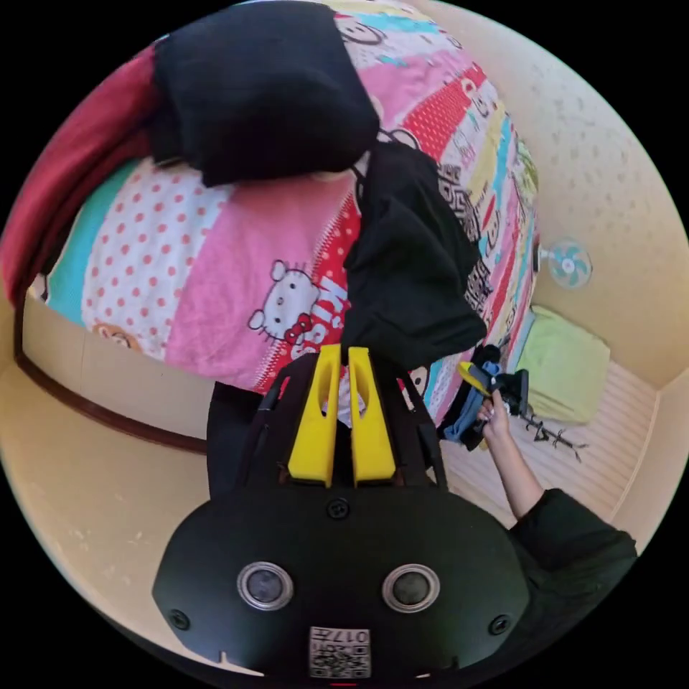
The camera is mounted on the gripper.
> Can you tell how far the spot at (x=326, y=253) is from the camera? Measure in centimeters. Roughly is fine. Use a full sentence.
The spot at (x=326, y=253) appears at a camera distance of 22 cm.
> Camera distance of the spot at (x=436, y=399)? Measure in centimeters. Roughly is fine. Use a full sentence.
From the lens, the spot at (x=436, y=399) is about 54 cm away.
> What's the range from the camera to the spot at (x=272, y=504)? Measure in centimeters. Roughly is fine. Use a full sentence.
The spot at (x=272, y=504) is at a depth of 5 cm.
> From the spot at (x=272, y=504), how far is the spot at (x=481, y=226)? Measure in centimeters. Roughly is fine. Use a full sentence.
Measured in 3D, the distance from the spot at (x=272, y=504) to the spot at (x=481, y=226) is 69 cm.
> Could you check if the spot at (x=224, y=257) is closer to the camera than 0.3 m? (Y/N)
Y
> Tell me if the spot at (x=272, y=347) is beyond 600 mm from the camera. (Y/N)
N
